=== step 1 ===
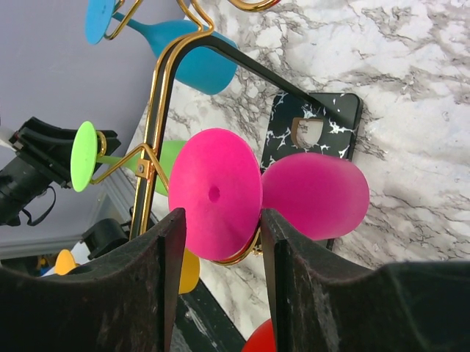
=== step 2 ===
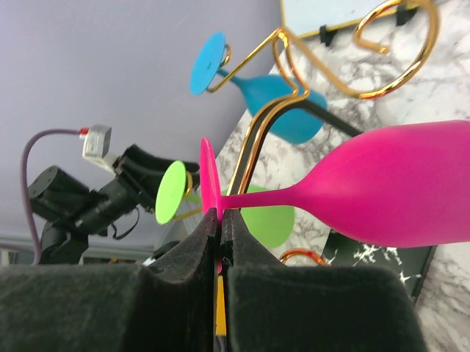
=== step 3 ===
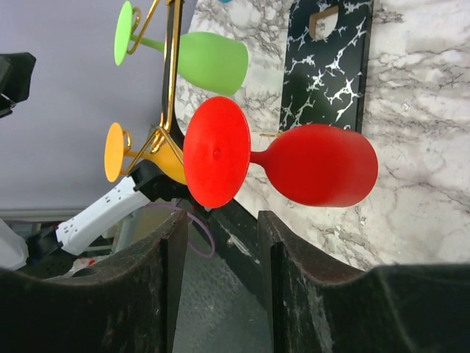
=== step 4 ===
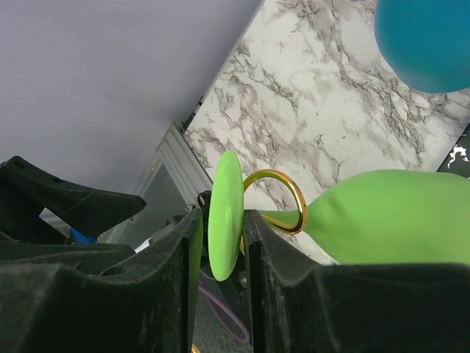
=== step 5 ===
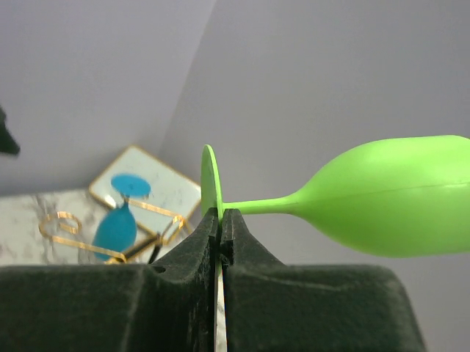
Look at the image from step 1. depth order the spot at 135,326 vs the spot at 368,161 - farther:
The spot at 368,161
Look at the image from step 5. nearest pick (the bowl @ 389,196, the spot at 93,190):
The bowl @ 389,196
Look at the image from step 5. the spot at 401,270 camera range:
60.0 cm
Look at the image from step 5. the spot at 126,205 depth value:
56.7 cm
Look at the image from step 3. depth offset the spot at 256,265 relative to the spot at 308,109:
8.6 cm
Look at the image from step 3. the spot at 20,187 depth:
75.1 cm
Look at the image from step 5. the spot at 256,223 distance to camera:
82.5 cm
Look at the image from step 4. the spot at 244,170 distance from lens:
53.0 cm
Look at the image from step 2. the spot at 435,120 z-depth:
39.4 cm
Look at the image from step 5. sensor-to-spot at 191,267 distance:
7.5 cm
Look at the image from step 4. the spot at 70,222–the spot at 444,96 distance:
42.1 cm
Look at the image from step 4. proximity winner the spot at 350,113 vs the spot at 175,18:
The spot at 350,113
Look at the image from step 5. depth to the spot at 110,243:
56.2 cm
